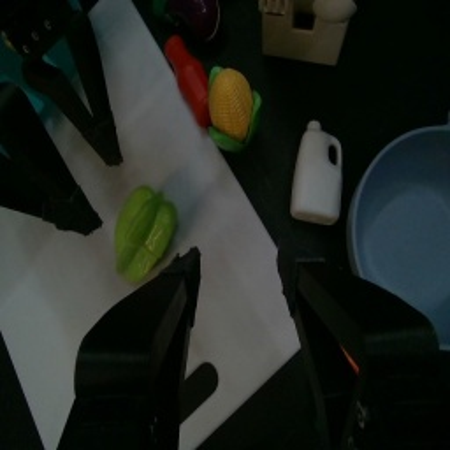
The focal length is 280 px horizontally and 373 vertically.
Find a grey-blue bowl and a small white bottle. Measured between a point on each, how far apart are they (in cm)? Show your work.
Grey-blue bowl: pixel (408, 213), depth ≈ 23.3 cm
Small white bottle: pixel (313, 174), depth ≈ 23.2 cm
Gap in the image plane ≈ 8.5 cm
Depth gap = 23.3 - 23.2 = 0.1 cm
Straight-line distance = √(gap in the image plane² + depth gap²) = √(8.5² + 0.1²) = 8.5 cm
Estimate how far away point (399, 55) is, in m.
0.25
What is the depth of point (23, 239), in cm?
29.4
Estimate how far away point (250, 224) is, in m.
0.26
